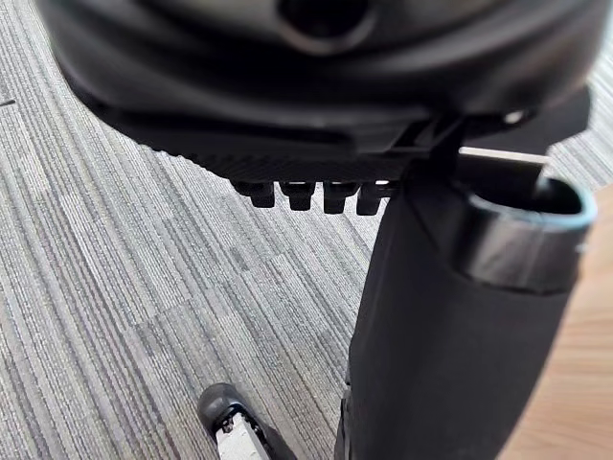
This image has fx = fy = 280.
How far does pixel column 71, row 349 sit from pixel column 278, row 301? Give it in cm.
approximately 31.0 centimeters
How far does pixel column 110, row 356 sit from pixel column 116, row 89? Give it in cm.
approximately 50.8 centimeters
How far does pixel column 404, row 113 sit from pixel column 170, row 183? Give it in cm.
approximately 57.9 centimeters
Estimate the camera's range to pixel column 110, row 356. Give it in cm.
approximately 42.4 centimeters
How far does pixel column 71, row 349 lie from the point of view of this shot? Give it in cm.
approximately 41.9 centimeters
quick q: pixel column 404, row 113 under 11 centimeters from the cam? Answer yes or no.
yes
